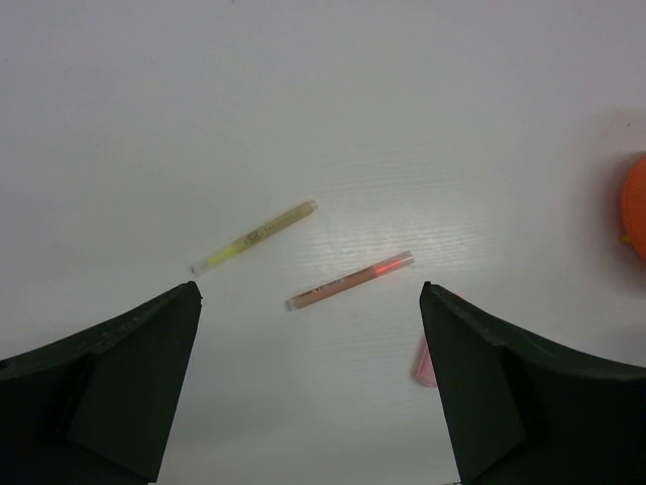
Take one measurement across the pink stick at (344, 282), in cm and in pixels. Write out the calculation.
Actual size: about 12.2 cm
Endpoints: (287, 306), (412, 256)
Size in the image = sqrt((412 - 287)^2 + (306 - 256)^2) = 135 px
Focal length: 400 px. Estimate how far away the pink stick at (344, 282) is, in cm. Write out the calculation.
Depth = focal length * actual size / size in the image = 400 * 12.2 / 135 = 36.1 cm
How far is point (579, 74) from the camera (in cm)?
42.8
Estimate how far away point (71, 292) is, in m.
0.319
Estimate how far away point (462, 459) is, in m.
0.107
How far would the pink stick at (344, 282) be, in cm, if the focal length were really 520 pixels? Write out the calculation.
Depth = focal length * actual size / size in the image = 520 * 12.2 / 135 = 47.0 cm
